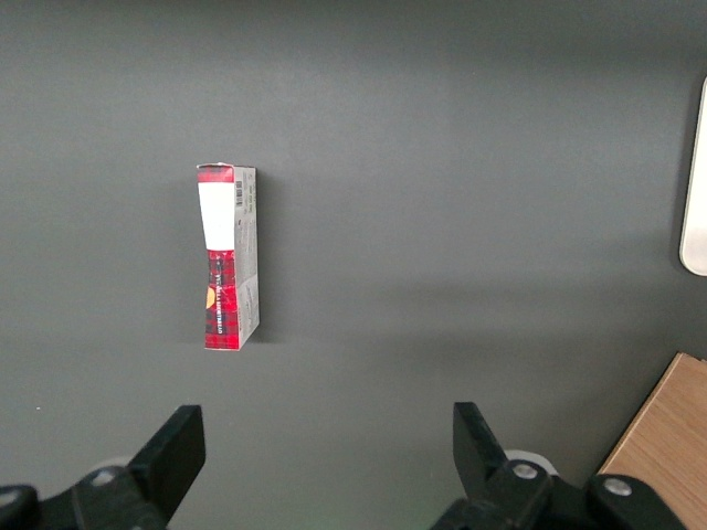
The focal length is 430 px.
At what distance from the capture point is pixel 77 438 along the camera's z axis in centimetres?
60.7

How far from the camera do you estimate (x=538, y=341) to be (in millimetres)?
577

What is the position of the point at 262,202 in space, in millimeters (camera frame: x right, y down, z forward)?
(-118, -85, 535)

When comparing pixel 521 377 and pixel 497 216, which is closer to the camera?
pixel 497 216

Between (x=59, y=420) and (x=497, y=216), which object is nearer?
(x=497, y=216)

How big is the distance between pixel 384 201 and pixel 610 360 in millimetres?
378

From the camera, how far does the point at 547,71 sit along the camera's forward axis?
0.501 m

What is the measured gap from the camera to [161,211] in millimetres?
534

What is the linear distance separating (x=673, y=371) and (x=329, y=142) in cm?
54.3

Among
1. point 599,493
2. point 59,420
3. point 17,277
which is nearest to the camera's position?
point 599,493

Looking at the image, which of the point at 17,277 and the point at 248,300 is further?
the point at 17,277

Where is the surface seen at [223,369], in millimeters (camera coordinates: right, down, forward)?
(-181, 135, 584)

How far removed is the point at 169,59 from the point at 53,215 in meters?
0.244

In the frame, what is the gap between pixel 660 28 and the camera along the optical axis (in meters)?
0.494

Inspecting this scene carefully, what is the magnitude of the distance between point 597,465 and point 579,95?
21.10 inches

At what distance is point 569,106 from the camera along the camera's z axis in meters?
0.511

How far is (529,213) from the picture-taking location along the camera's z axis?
53.8cm

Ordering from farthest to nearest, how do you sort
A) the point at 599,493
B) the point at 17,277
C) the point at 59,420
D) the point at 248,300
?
the point at 59,420
the point at 17,277
the point at 248,300
the point at 599,493

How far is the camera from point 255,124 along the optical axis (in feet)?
1.684

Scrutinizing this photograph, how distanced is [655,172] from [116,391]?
30.10 inches

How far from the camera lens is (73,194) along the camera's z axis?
52.9cm

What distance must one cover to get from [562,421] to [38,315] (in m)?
0.732

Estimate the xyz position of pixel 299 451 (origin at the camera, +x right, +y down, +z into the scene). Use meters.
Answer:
(-0.081, 0.259, 0.614)
